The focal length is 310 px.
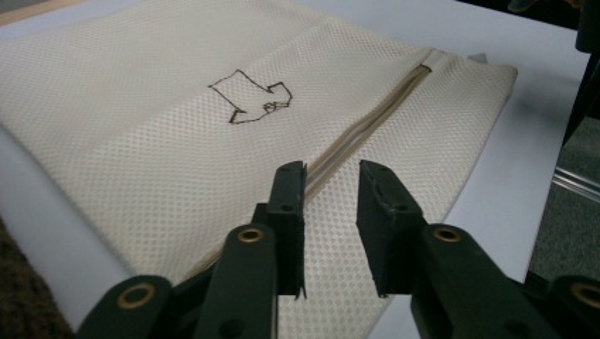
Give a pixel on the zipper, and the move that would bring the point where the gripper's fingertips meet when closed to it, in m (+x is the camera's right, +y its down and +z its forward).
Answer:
(375, 117), offset (0.047, -0.041, 0.121)

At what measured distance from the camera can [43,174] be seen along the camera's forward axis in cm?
18.9

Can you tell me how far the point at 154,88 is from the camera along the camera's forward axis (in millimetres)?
247

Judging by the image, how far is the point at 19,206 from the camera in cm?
17.4

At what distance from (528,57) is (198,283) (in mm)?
371

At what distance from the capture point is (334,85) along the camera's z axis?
257 mm

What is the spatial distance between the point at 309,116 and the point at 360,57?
10.1 cm

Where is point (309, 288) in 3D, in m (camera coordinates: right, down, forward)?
(0.004, 0.058, 0.150)

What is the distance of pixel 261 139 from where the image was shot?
0.21 m

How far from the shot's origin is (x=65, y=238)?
0.533 feet

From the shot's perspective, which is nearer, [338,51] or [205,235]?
[205,235]

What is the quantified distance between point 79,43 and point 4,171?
15.1cm

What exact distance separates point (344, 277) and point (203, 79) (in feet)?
0.63

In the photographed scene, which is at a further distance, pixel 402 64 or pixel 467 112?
pixel 402 64

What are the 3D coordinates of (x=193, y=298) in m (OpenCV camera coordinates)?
(-0.022, 0.026, 0.062)

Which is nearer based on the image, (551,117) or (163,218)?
(163,218)

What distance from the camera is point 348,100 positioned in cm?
24.4

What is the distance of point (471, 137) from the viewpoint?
222 millimetres
